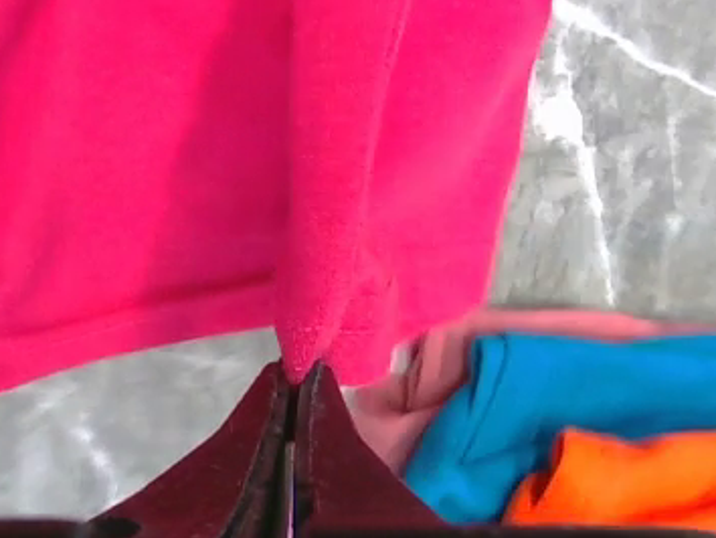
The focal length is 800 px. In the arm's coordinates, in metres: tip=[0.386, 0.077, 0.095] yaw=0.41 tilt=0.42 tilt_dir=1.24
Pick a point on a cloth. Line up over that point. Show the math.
Cloth: pixel (537, 387)
Going straight down, the gripper lands at: (221, 194)
Error right in the image ≈ 0.080 m
Error up in the image ≈ -0.053 m
Image right, in the arm's axes = (cos(yaw), sin(yaw)) = (cos(0.41), sin(0.41)) = (0.917, 0.399)
Image up, in the arm's axes = (-sin(yaw), cos(yaw)) = (-0.399, 0.917)
Move = error right × image right + error up × image up = 0.080 × (0.917, 0.399) + (-0.053) × (-0.399, 0.917) = (0.095, -0.017) m
Goal = tip + move = (0.386, 0.077) + (0.095, -0.017) = (0.481, 0.060) m
Distance to move = √(0.095² + (-0.017)²) = 0.097 m
Already lined up (within 0.02 m)? 0.097 ≥ 0.02, so no
